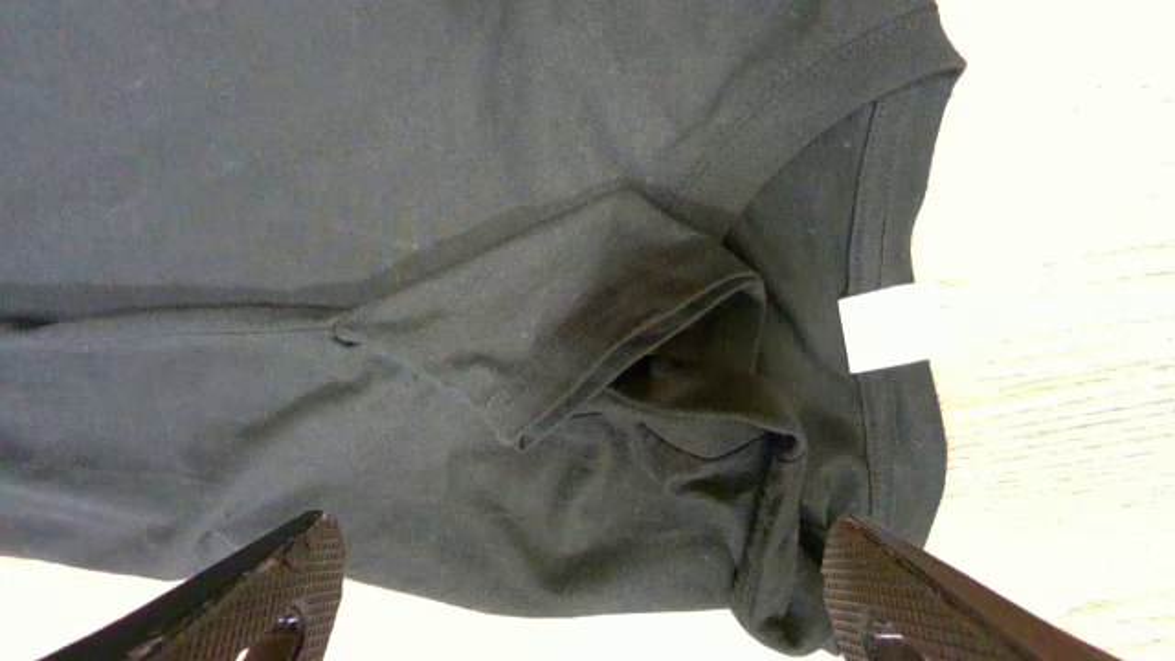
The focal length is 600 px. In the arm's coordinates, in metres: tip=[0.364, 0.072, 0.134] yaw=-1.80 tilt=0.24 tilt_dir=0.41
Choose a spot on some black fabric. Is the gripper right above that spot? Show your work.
Black fabric: at (437, 248)
Spot straight below the gripper: (632, 348)
Offset right in the picture: about -0.079 m
Offset up in the picture: about 0.031 m
Picture right, in the arm's axes = (cos(yaw), sin(yaw)) = (cos(-1.80), sin(-1.80)) = (-0.227, -0.974)
Picture up, in the arm's axes = (-sin(yaw), cos(yaw)) = (0.974, -0.227)
Move = offset right * picture right + offset up * picture up = -0.079 * (-0.227, -0.974) + 0.031 * (0.974, -0.227) = (0.048, 0.070) m
New position = tip + move = (0.364, 0.072) + (0.048, 0.070) = (0.412, 0.142) m
Length of the move = sqrt(0.048^2 + 0.070^2) = 0.085 m
Lined up (within 0.02 m)? 0.085 >= 0.02, so no
